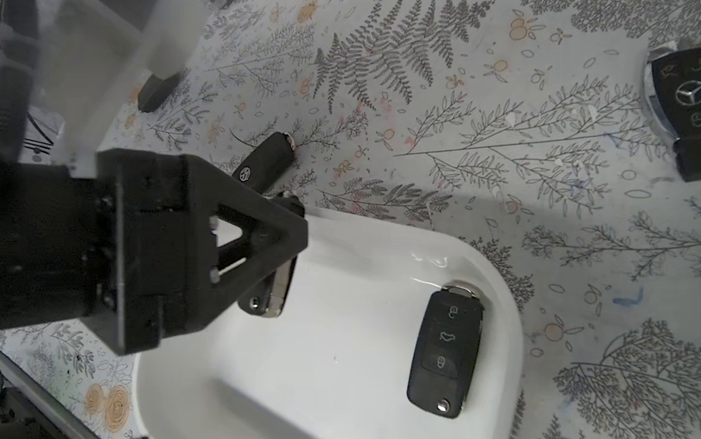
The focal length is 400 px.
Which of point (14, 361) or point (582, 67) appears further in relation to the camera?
point (14, 361)

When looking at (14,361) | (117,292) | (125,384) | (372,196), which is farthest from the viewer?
(14,361)

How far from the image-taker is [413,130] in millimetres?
303

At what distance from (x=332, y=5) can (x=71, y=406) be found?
46.3cm

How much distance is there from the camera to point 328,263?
0.301 metres

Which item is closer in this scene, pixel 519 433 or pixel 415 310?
pixel 519 433

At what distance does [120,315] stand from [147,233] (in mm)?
27

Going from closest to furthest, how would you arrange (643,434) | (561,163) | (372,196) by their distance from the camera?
(643,434) → (561,163) → (372,196)

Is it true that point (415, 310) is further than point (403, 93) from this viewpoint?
No

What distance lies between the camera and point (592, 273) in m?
0.220

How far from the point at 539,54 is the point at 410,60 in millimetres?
95

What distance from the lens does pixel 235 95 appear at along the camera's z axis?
42.5 cm

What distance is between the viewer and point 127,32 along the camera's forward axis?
0.157m

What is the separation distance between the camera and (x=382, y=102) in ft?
1.068

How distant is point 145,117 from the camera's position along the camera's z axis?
1.659 ft

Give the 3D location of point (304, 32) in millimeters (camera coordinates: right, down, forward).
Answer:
(-45, -169, 398)

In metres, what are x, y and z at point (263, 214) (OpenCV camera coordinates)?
(-0.041, -0.002, 0.191)

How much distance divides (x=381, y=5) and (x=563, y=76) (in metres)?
0.170

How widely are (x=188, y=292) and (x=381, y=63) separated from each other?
0.253m

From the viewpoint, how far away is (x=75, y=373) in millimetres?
427

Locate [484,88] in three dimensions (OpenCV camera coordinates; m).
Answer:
(0.093, -0.085, 0.284)

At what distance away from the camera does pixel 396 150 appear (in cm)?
30.6

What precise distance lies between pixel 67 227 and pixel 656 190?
0.897 feet
